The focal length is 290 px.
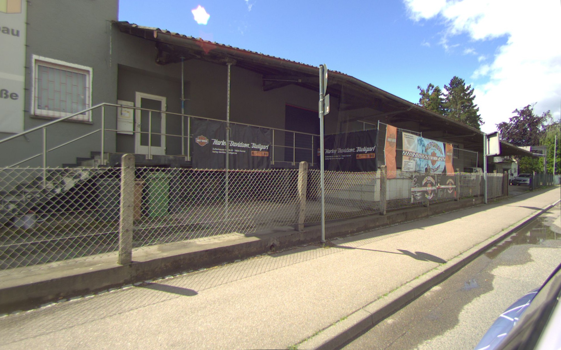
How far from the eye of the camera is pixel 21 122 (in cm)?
674

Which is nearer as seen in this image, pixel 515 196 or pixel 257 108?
pixel 257 108

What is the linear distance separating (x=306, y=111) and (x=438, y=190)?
21.3 ft

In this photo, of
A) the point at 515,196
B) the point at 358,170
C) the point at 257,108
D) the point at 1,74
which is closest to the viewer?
the point at 1,74

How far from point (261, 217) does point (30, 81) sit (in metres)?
6.30

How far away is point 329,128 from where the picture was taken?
47.0 feet

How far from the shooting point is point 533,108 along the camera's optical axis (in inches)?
2494

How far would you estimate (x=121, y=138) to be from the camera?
859 centimetres

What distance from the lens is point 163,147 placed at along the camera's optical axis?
371 inches

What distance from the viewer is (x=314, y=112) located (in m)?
14.1

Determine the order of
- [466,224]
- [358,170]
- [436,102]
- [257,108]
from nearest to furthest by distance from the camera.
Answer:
[466,224], [358,170], [257,108], [436,102]

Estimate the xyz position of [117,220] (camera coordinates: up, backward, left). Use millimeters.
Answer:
(-1043, -6394, 3507)

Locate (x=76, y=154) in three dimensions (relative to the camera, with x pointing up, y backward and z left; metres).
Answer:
(0.43, -7.44, 5.14)

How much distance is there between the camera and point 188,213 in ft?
24.5

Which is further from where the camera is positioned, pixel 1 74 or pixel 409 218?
pixel 409 218

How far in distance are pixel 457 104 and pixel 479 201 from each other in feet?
194

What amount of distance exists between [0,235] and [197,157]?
413 cm

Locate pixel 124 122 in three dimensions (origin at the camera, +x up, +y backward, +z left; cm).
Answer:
(139, -852, 448)

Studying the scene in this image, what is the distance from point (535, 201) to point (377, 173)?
39.4ft

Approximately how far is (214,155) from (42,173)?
4.11 meters

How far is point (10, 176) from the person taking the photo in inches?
260

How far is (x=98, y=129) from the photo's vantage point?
6308mm
